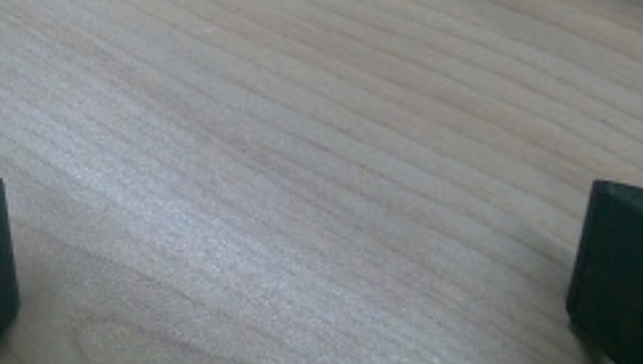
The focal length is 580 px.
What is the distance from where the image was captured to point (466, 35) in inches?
4.47

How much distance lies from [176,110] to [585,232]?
6.5 cm

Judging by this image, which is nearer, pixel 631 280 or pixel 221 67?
pixel 631 280

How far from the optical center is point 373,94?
105mm

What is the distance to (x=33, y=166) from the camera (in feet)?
0.30

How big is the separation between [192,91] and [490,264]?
0.06 meters

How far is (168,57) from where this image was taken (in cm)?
10.4

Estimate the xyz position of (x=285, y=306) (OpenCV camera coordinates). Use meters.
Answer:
(-0.006, 0.018, 0.086)

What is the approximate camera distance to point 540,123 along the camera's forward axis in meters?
0.11

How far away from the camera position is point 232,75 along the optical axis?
0.10 m

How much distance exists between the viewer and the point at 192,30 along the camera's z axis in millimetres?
107

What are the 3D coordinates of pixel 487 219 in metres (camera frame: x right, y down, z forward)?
(0.026, 0.006, 0.096)

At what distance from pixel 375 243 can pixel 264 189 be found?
0.02m

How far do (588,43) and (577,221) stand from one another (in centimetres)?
3.8

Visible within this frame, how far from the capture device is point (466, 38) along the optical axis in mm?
113

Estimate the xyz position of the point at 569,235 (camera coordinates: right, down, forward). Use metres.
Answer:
(0.038, 0.008, 0.097)

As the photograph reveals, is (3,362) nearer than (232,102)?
Yes

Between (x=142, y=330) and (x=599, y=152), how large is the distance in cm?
8.0

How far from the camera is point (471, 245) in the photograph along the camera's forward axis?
0.09 meters

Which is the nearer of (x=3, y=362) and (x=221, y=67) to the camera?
(x=3, y=362)
